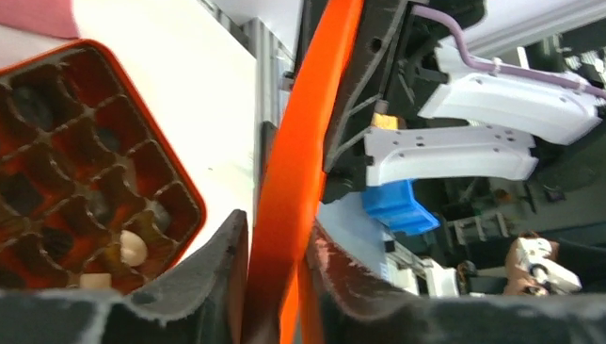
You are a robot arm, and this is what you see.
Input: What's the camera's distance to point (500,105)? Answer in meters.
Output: Its depth is about 0.415 meters.
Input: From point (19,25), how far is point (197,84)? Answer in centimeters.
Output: Estimated: 21.6 centimeters.
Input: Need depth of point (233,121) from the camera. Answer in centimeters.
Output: 55.3 centimeters from the camera.
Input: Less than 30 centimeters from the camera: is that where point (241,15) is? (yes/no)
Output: no
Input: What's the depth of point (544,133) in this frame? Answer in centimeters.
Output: It's roughly 45.0 centimeters from the lens.
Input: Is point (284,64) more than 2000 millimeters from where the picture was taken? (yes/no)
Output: no
